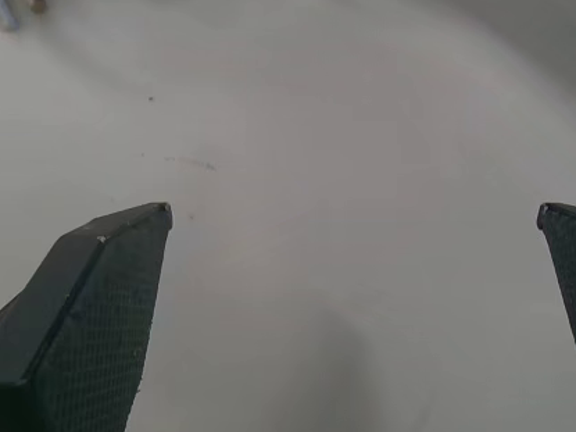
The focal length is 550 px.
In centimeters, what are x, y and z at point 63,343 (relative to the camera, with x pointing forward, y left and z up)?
(6.3, 2.5, -1.4)

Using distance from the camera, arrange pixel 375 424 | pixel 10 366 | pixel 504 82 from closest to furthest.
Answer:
1. pixel 10 366
2. pixel 375 424
3. pixel 504 82

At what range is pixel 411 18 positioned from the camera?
0.208 m

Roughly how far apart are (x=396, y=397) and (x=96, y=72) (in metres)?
0.131

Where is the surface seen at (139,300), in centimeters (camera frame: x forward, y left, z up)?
(8.8, 2.3, -1.3)

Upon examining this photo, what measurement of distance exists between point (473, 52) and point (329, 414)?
14.6cm

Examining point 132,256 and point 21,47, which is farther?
point 21,47

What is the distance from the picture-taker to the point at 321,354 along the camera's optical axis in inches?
5.52

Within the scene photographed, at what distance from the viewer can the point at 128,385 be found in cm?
8.2

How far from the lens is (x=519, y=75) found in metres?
0.203

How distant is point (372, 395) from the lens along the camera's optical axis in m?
0.138

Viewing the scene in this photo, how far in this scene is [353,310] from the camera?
14.7 cm

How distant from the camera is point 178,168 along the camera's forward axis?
0.161 m

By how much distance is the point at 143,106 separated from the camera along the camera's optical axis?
17.1cm

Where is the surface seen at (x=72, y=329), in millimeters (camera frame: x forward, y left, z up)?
(65, 25, -13)

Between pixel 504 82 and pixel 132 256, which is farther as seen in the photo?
pixel 504 82

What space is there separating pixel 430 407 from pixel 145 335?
0.260ft

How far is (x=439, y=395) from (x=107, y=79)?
134 mm

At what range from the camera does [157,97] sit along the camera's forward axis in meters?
0.173

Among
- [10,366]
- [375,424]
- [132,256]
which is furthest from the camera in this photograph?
[375,424]

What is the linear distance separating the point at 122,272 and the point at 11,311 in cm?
1.8
